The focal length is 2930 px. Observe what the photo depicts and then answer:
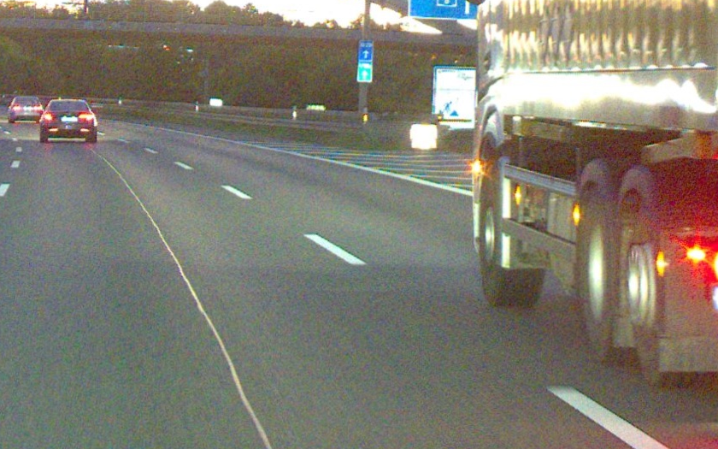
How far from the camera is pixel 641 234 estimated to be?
52.7 ft

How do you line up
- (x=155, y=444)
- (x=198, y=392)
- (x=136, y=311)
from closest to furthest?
(x=155, y=444) → (x=198, y=392) → (x=136, y=311)

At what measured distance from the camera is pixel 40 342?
17.9m

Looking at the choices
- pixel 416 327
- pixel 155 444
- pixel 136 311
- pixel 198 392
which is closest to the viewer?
pixel 155 444

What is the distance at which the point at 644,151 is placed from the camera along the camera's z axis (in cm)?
1829

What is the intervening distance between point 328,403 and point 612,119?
10.2ft

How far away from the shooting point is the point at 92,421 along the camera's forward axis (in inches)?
527

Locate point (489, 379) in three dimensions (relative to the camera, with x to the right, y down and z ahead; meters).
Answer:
(0.69, 0.82, 15.68)

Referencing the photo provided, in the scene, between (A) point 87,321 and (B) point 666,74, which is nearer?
(B) point 666,74

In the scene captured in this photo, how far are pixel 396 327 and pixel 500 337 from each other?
100cm

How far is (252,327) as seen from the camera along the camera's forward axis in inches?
749

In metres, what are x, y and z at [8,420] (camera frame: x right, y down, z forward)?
(-1.63, 0.91, 13.65)

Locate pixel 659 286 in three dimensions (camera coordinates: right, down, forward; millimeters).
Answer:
(1611, 332, 15872)

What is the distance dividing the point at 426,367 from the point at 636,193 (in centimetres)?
150

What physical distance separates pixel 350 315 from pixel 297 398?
529cm

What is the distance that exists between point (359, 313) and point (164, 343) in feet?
9.05

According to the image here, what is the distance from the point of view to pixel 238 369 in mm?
16127

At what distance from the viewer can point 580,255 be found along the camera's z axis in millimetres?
19100

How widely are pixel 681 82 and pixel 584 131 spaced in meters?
3.67

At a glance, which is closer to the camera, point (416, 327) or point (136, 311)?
point (416, 327)

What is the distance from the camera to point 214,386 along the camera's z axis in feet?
49.9

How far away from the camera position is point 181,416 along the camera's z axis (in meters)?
13.8

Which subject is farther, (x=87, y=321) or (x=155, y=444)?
(x=87, y=321)
